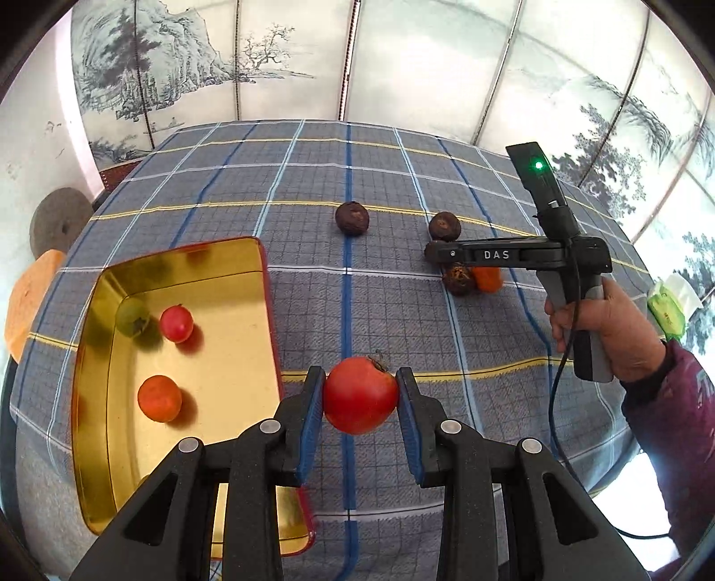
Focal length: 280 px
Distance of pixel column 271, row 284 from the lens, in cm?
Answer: 25.0 centimeters
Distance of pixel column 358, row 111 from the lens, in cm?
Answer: 75.7 centimeters
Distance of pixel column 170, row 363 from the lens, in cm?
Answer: 19.0 centimeters
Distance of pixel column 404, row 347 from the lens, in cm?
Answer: 23.1 centimeters
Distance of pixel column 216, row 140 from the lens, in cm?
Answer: 42.4 centimeters
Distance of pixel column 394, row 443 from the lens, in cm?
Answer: 18.5 centimeters
